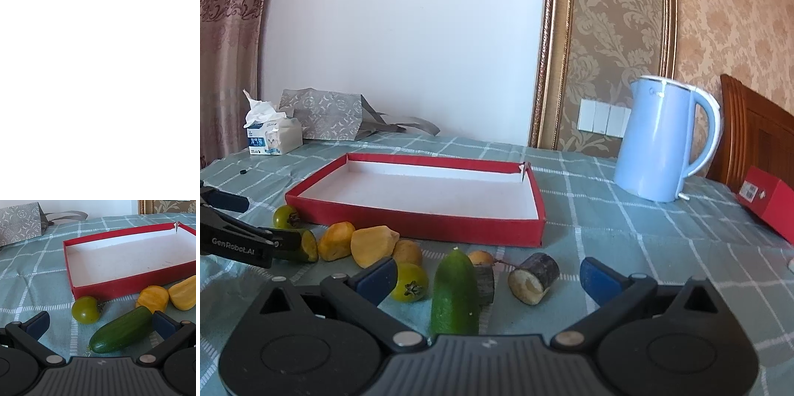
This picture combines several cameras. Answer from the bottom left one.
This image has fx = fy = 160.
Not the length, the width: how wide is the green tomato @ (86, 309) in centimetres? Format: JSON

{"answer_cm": 3.5}

